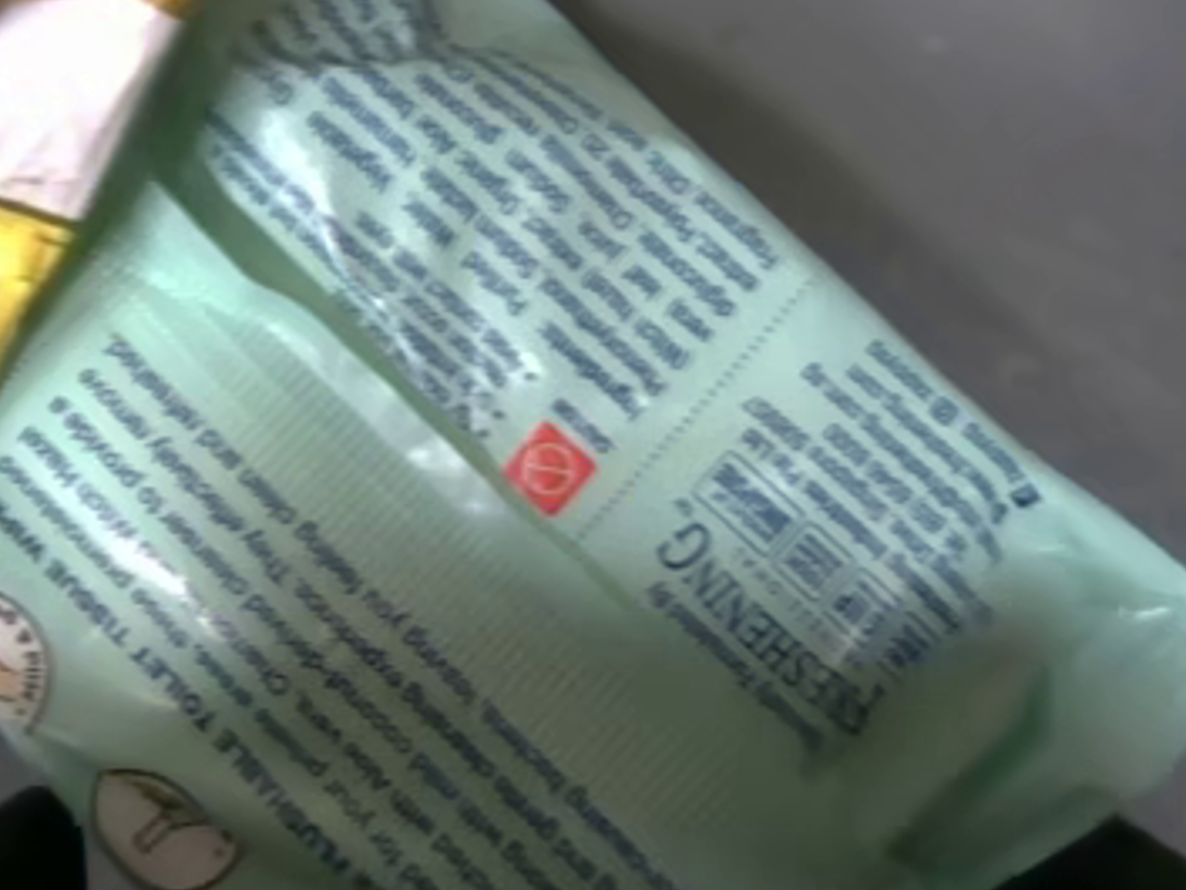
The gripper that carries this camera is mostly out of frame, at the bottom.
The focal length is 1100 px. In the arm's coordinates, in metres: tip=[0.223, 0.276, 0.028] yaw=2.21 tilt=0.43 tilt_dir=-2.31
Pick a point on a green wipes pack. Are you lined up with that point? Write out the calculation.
Green wipes pack: pixel (559, 596)
Going straight down, the gripper lands at: (521, 854)
Gap right in the picture ≈ 0.003 m
Gap up in the picture ≈ 0.025 m
Picture right, in the arm's axes = (cos(yaw), sin(yaw)) = (cos(2.21), sin(2.21)) = (-0.597, 0.803)
Picture up, in the arm's axes = (-sin(yaw), cos(yaw)) = (-0.803, -0.597)
Move = gap right · picture right + gap up · picture up = 0.003 · (-0.597, 0.803) + 0.025 · (-0.803, -0.597) = (-0.022, -0.013) m
Goal = tip + move = (0.223, 0.276) + (-0.022, -0.013) = (0.201, 0.263) m
Length of the move = √((-0.022)² + (-0.013)²) = 0.026 m
Lined up (within 0.02 m)? 0.026 ≥ 0.02, so no
